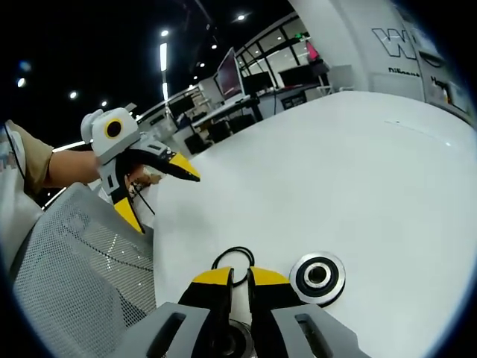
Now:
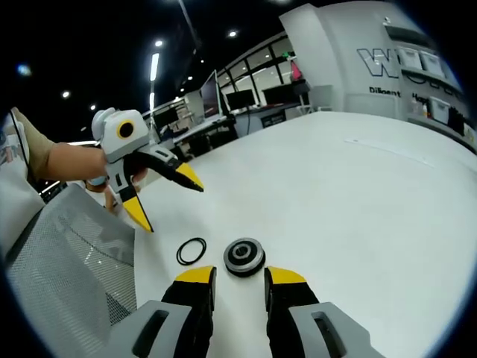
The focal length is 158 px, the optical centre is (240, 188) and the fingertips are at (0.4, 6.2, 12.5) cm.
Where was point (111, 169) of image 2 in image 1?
[104, 171]
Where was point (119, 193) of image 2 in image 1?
[111, 195]
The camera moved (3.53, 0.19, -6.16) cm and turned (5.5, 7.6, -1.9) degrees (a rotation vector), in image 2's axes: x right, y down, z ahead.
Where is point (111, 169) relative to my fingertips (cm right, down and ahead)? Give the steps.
In image 1: (104, 171)
Lens distortion: too large to triangulate
Estimated depth ≈ 17.0 cm
Right of the camera ≈ -18.6 cm
Down from the camera ≈ -2.7 cm
Offset = (right, down, depth) - fingertips = (-18.6, -2.7, 17.0) - (0.4, 6.2, 12.5) = (-19.0, -8.9, 4.5) cm
Would the fingertips close on that exact spot? no
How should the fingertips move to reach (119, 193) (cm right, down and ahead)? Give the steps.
In image 1: (111, 195)
Lens distortion: too large to triangulate
Estimated depth ≈ 15.4 cm
Right of the camera ≈ -15.0 cm
Down from the camera ≈ 0.6 cm
Offset = (right, down, depth) - fingertips = (-15.0, 0.6, 15.4) - (0.4, 6.2, 12.5) = (-15.4, -5.6, 2.9) cm
Would the fingertips close on that exact spot? no
